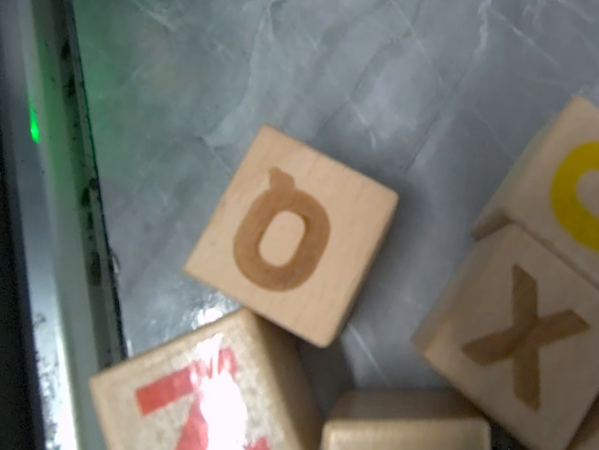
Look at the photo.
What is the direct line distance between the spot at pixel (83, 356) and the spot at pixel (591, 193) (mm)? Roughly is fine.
~112 mm
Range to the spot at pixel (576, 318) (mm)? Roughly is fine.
Approximately 73 mm.
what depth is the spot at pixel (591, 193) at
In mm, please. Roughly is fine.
76 mm.
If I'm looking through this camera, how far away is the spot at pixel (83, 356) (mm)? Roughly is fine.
Approximately 111 mm.
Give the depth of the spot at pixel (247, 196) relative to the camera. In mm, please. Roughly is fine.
Estimated at 86 mm.
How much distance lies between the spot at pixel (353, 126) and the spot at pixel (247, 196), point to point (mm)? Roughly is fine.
roughly 40 mm
